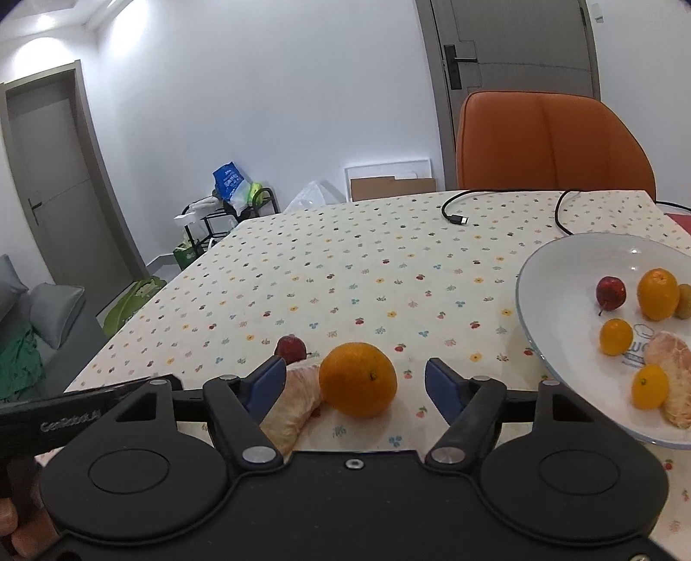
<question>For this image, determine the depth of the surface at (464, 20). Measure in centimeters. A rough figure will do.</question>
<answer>108 centimeters</answer>
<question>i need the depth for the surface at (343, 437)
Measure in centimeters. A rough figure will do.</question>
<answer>17 centimeters</answer>
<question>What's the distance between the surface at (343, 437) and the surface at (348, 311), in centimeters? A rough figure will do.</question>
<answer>12 centimeters</answer>
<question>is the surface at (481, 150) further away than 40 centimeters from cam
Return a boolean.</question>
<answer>true</answer>
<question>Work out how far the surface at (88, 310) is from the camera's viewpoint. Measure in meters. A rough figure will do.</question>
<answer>1.15 meters</answer>
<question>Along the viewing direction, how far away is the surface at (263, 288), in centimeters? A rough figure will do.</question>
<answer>33 centimeters</answer>
